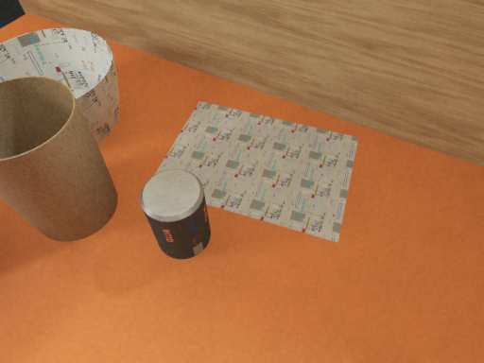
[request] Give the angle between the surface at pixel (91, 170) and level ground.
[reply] ~88°.
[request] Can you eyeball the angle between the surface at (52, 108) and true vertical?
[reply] ~1°.
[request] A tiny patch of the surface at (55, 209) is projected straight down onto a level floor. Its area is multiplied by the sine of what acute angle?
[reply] ~2°.
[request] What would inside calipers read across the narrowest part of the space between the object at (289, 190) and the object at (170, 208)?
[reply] ~0.9 inches.
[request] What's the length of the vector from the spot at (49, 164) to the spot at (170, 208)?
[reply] ~5.3 inches.
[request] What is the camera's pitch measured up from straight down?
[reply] ~36°.
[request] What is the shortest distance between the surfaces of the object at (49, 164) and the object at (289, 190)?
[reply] ~1.8 inches.
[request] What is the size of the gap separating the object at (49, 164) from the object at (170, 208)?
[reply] ~2.8 inches.
